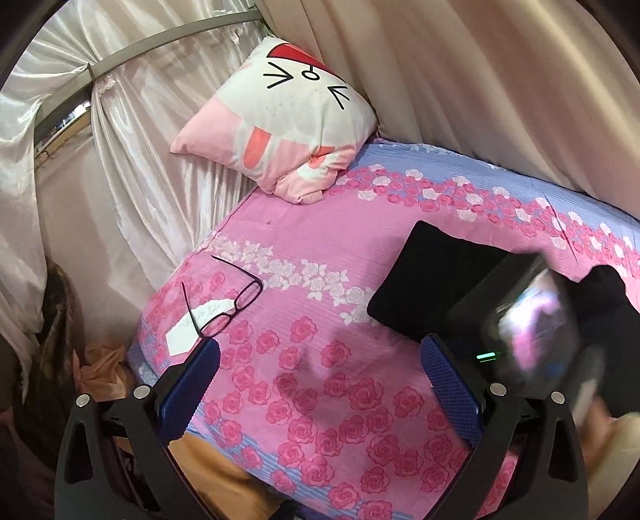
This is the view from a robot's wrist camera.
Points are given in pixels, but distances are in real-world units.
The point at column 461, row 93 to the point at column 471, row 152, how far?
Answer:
16.4 centimetres
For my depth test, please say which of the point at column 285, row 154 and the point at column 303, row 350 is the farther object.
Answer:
The point at column 285, row 154
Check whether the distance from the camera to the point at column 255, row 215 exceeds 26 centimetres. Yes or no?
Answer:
Yes
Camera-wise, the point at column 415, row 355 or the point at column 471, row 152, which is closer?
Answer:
The point at column 415, row 355
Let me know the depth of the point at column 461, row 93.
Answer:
33.1 centimetres
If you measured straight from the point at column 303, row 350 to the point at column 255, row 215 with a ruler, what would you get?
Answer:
32.5 centimetres
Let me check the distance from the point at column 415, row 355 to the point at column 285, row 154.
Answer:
40.0 centimetres
